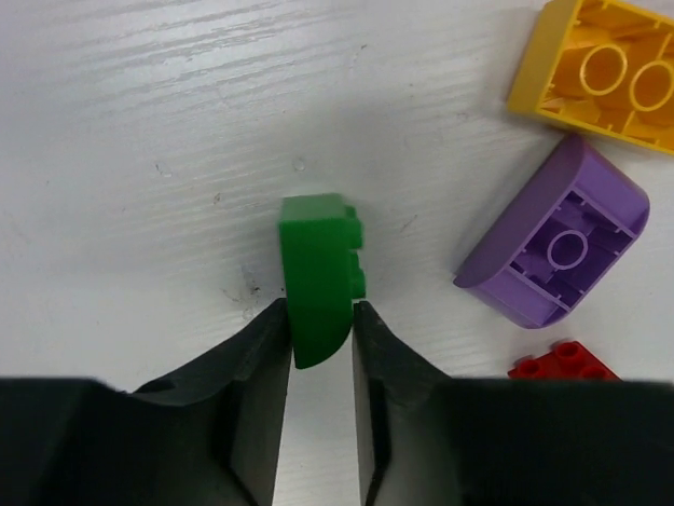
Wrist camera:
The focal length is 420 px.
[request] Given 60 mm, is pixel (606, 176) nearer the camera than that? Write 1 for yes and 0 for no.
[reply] 0
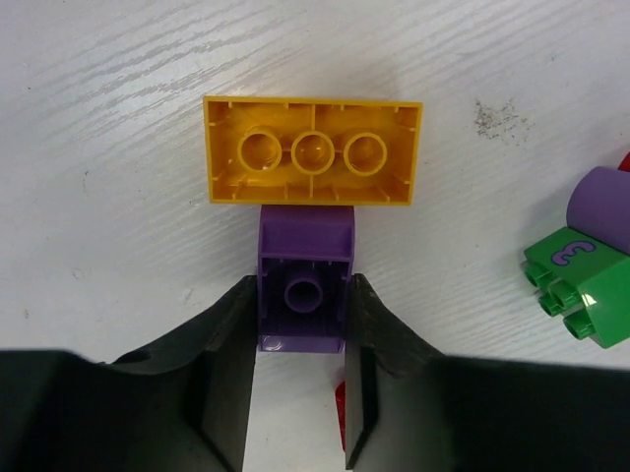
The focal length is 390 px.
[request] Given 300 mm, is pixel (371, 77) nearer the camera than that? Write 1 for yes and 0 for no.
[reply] 1
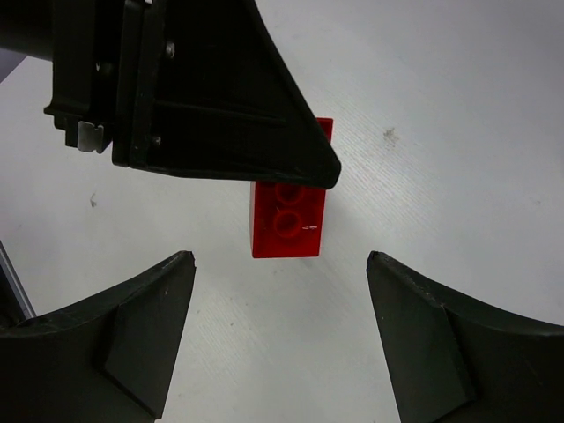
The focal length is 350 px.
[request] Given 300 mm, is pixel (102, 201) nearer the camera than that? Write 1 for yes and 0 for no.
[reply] 0
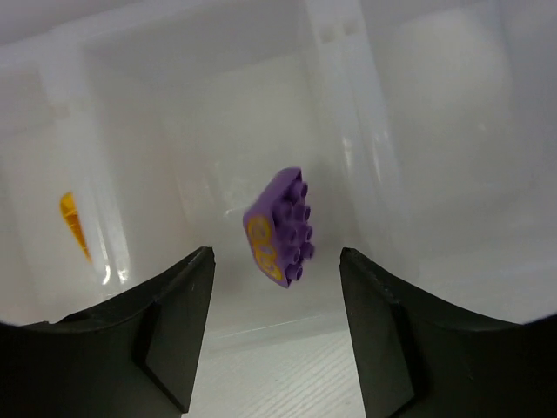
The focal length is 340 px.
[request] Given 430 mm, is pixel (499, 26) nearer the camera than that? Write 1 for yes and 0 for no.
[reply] 1
